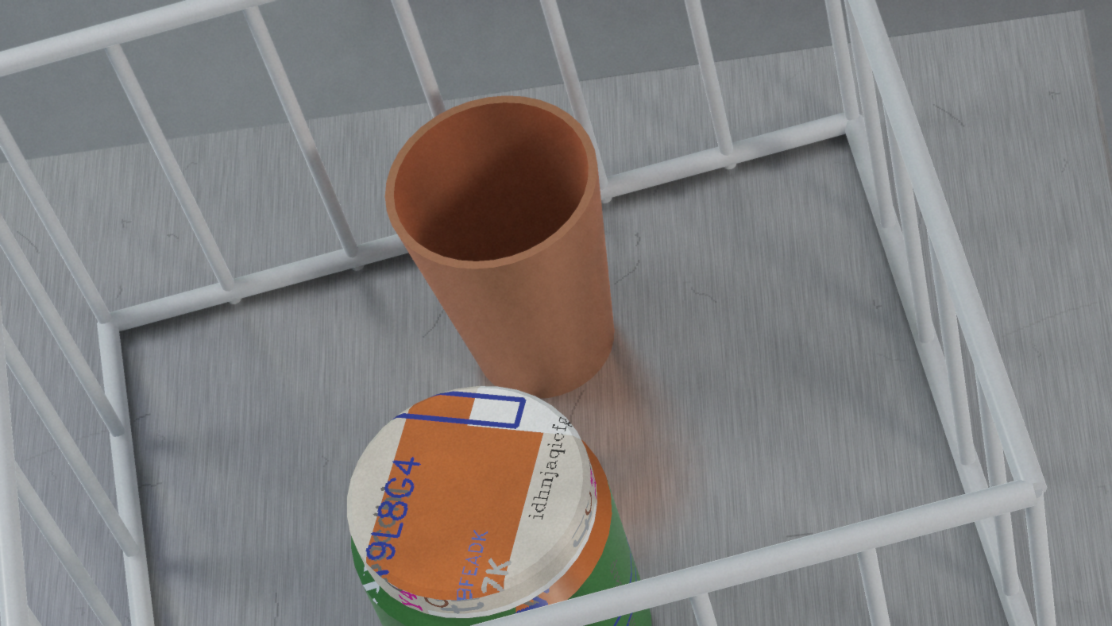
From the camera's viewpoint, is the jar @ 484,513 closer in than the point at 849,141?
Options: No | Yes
Yes

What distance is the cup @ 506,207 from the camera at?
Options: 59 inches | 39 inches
39 inches

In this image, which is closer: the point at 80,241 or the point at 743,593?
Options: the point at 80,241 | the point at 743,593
the point at 743,593

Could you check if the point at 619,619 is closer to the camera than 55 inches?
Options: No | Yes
Yes

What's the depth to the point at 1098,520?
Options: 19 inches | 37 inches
37 inches

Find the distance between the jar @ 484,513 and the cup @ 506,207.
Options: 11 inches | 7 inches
7 inches

